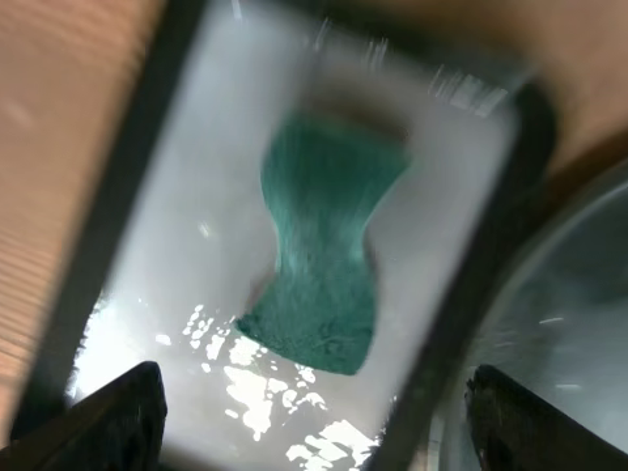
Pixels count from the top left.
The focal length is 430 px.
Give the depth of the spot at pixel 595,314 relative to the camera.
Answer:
About 22.7 centimetres
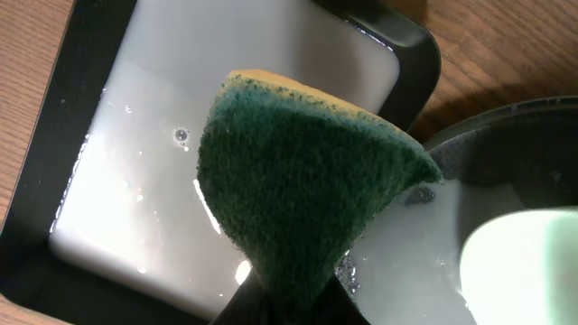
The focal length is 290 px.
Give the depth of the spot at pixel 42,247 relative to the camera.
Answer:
About 21.9 centimetres
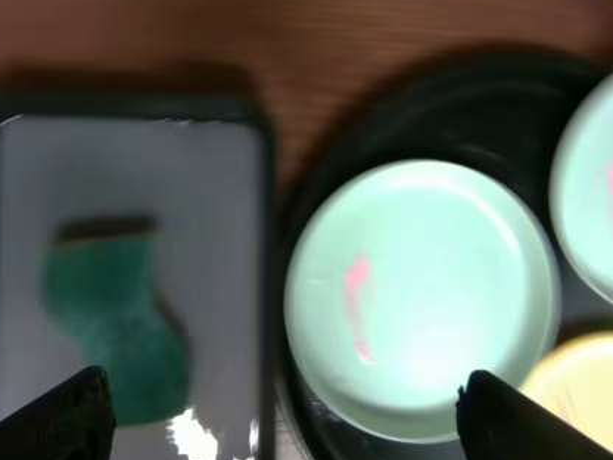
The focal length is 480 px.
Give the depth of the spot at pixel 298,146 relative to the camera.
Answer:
About 32.9 centimetres
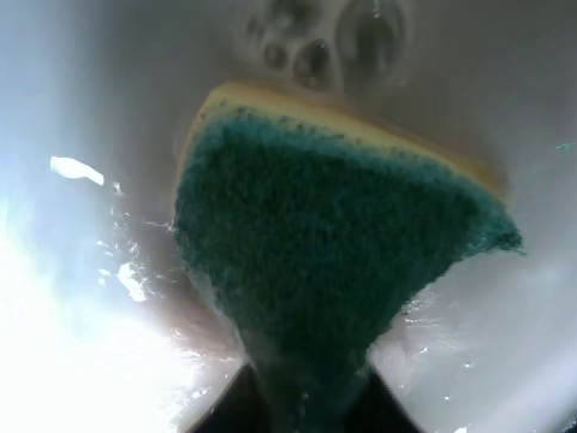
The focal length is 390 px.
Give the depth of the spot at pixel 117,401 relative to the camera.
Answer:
About 11.0 centimetres
